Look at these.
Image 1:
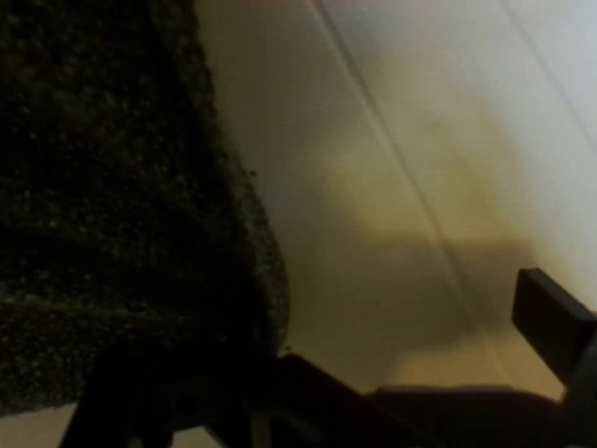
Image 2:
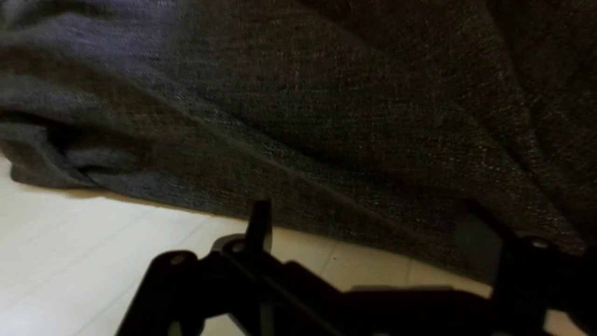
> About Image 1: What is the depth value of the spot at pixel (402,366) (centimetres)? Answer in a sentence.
The distance from the camera to the spot at pixel (402,366) is 17.6 centimetres.
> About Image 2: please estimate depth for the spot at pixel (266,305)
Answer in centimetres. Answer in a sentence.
The depth of the spot at pixel (266,305) is 9.7 centimetres.
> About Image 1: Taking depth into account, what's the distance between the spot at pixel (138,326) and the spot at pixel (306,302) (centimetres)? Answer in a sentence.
Measured point to point, the spot at pixel (138,326) and the spot at pixel (306,302) are 6.4 centimetres apart.
